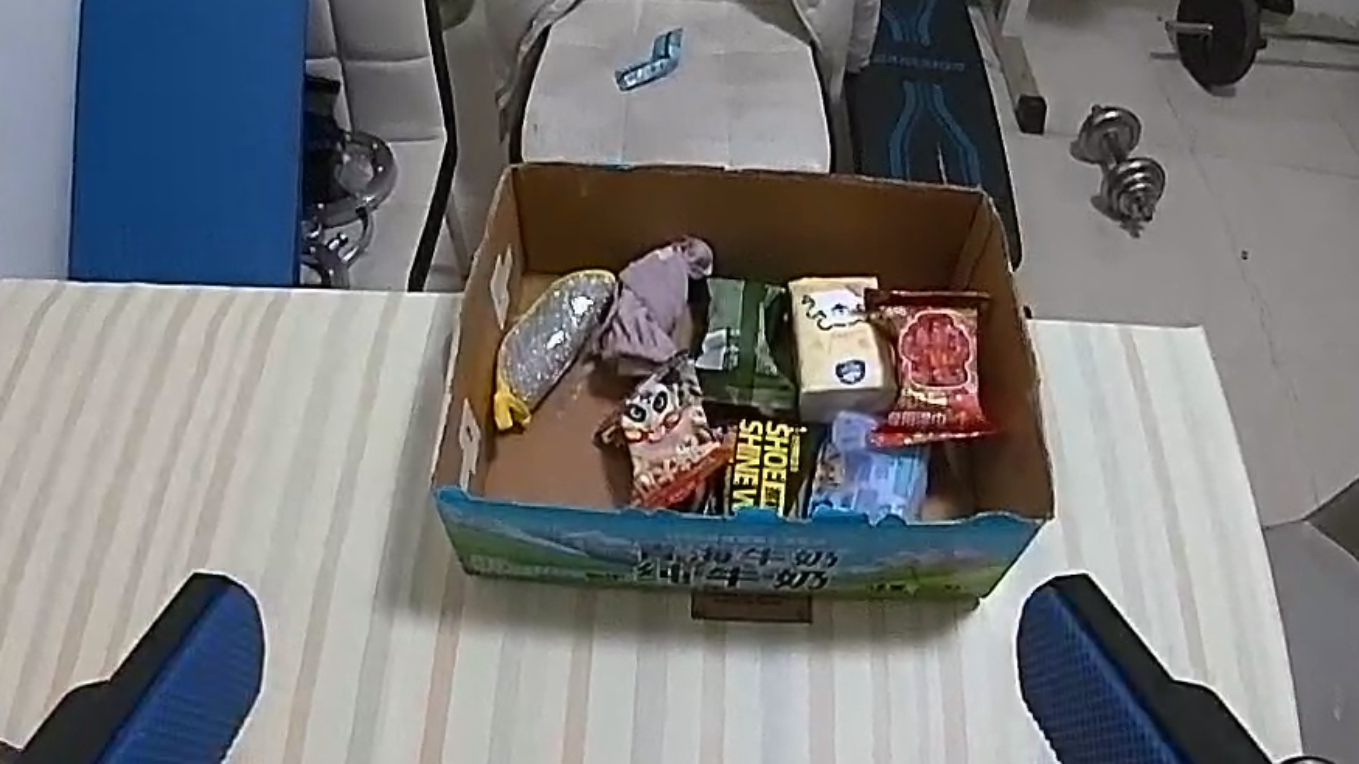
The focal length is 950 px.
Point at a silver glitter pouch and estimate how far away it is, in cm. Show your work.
Position in the image: (553, 339)
Edges: (492, 403), (607, 270)
Size in the image = sqrt((607 - 492)^2 + (403 - 270)^2) = 176 px
Real size ≈ 11.5 cm
Distance from the camera = focal length * real size / size in the image = 950 * 11.5 / 176 = 62.1 cm
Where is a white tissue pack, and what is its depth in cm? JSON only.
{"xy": [839, 347], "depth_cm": 58.1}
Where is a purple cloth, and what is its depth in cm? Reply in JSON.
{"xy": [654, 300], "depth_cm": 60.9}
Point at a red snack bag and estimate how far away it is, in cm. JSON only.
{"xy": [940, 364], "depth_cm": 54.6}
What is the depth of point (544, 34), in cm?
134.3
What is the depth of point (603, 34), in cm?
132.3
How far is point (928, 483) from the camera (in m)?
0.568
